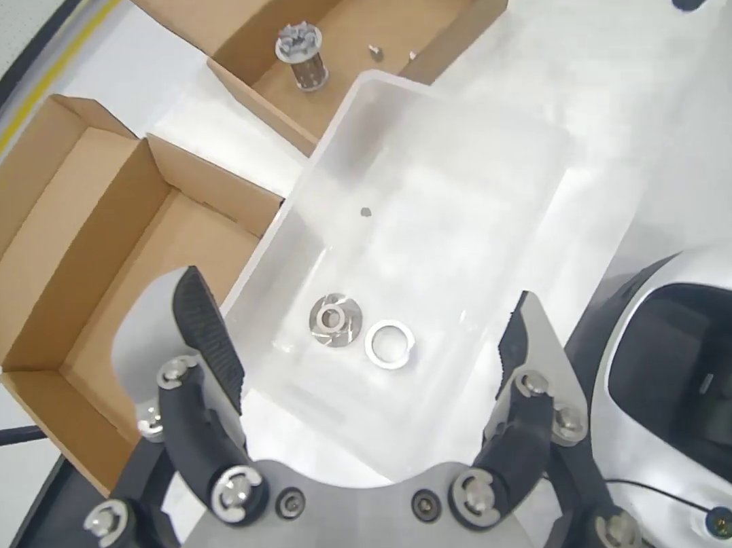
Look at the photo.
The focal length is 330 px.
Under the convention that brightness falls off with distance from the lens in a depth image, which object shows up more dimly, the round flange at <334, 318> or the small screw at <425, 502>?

the round flange

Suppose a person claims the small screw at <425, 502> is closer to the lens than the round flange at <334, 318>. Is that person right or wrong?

right

